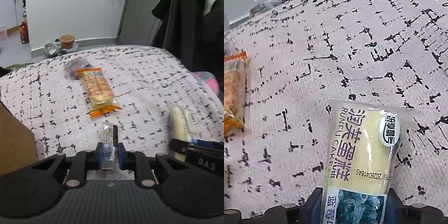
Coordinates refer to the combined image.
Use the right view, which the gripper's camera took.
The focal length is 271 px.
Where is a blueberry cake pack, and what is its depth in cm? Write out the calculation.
Position in the image: (360, 165)
Edges: (324, 183), (389, 189)
Span in the image = sqrt((389 - 324)^2 + (189 - 183)^2) = 65 px
True span ≈ 3.3 cm
Depth = focal length * true span / span in the image = 271 * 3.3 / 65 = 13.8 cm
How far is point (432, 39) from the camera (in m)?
0.215
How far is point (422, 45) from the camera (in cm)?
22.1
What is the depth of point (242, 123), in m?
0.222
